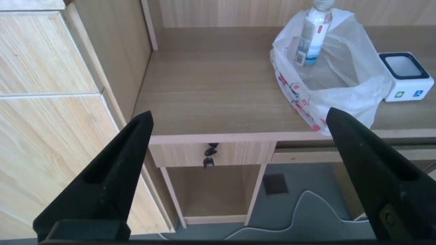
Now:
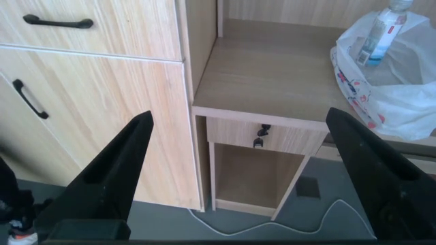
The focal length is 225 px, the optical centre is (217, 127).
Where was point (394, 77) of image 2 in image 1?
[333, 73]
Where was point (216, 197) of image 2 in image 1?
[184, 215]
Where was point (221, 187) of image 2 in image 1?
[188, 204]
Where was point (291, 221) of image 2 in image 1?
[264, 222]
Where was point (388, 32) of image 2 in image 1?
[318, 31]
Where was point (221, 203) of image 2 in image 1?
[190, 220]
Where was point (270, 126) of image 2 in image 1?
[217, 144]
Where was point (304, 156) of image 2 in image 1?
[260, 164]
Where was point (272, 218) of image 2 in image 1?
[245, 223]
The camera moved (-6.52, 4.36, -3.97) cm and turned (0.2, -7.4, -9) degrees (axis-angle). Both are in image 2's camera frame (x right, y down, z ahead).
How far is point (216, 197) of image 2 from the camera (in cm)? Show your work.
In image 1: (184, 215)
Lens distortion: small
Without the rotation = (184, 215) rotated by (-0.2, 7.4, 9) degrees = (200, 211)
Shift in x = 200 - 216 = -16 px
Pixels from centre = 200 - 217 = -17 px
Depth = (focal length * move right - pixels from centre * move ahead) / shift = (225 * (-6.52) - (-17) * (-3.97)) / (-16) = (-1467 - 67.49) / (-16) = -1534.49 / (-16) = 95.9 cm
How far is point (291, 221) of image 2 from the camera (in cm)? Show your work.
In image 1: (264, 222)
Lens distortion: small
Without the rotation = (264, 222) rotated by (-0.2, 7.4, 9) degrees = (279, 235)
Shift in y = 235 - 221 = 14 px
Pixels from centre = 235 - 127 = 108 px
Depth = (focal length * move down - pixels from centre * move ahead) / shift = (225 * 4.36 - 108 * (-3.97)) / 14 = (981 - (-428.76)) / 14 = 1409.76 / 14 = 100.7 cm
